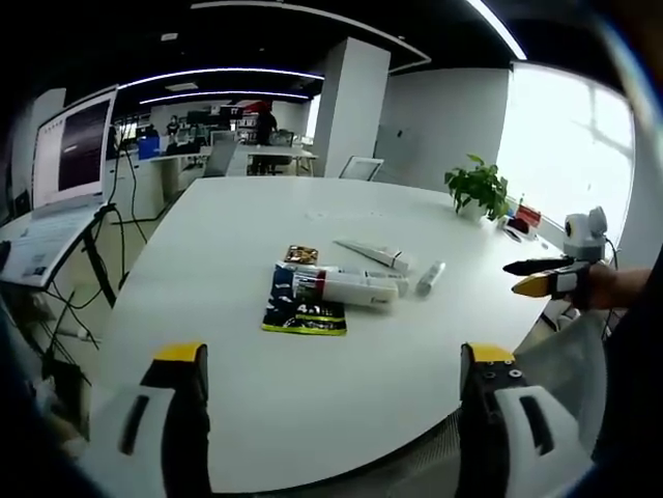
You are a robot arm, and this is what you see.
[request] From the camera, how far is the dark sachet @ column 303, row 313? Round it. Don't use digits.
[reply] Thirty-one centimetres
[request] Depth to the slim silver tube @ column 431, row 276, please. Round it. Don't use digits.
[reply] Forty centimetres
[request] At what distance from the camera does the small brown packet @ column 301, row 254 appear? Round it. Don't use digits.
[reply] Forty-six centimetres
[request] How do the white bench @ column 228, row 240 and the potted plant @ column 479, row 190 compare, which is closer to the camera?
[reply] The white bench
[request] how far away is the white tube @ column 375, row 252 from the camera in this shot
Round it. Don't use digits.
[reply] Forty-eight centimetres
